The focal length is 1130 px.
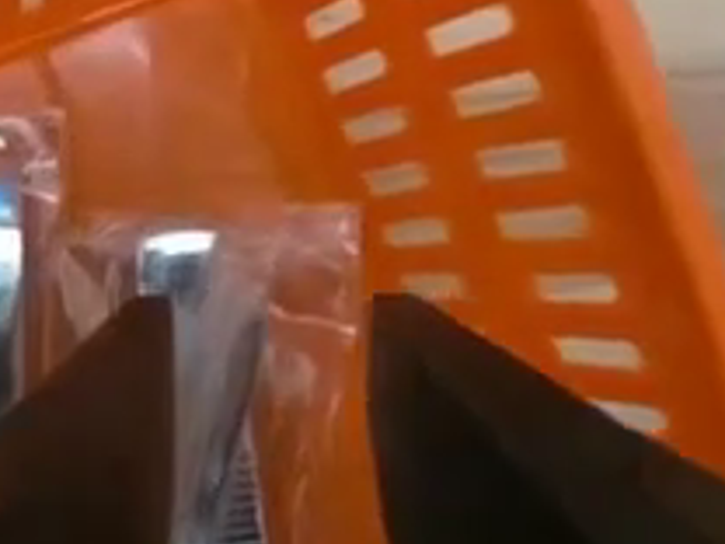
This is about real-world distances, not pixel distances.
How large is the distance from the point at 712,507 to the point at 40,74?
10.1cm

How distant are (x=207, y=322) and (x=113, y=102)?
3.4 centimetres

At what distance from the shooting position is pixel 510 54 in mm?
117

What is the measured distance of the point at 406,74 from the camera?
5.25 inches

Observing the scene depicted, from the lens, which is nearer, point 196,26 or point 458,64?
point 458,64

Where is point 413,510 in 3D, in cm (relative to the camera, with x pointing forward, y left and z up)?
(9.4, -0.4, -1.9)

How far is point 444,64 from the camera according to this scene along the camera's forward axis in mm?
127

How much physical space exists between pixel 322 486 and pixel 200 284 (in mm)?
34

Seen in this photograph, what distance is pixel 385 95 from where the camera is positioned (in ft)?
0.456

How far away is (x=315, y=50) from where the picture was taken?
0.147 meters

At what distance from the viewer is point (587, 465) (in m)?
0.075

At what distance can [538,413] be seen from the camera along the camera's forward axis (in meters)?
0.083

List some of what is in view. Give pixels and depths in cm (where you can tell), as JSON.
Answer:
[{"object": "clear-wrapped silvery stick", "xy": [200, 329]}, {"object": "orange bin", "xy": [528, 33], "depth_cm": 11.3}]

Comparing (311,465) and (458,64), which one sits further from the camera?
(311,465)

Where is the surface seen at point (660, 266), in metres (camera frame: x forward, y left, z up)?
(0.113, -0.028, 0.001)

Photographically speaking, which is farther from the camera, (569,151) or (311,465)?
(311,465)

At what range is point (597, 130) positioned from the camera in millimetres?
112
